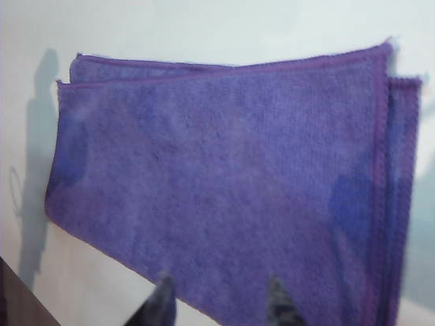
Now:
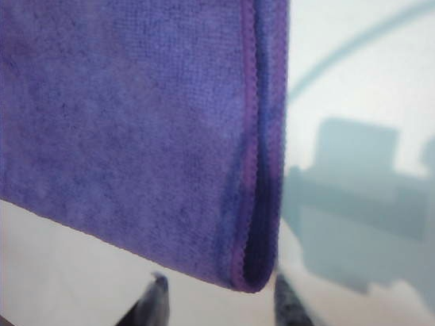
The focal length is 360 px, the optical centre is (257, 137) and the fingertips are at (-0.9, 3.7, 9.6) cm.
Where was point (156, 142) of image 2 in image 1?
[279, 242]
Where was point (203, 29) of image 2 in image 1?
[335, 157]
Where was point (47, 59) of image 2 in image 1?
[189, 157]
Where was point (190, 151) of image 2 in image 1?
[312, 258]
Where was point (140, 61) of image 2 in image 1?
[275, 176]
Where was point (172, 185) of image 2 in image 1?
[291, 284]
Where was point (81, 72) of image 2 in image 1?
[217, 172]
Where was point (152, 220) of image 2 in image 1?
[267, 314]
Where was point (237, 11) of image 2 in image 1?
[369, 149]
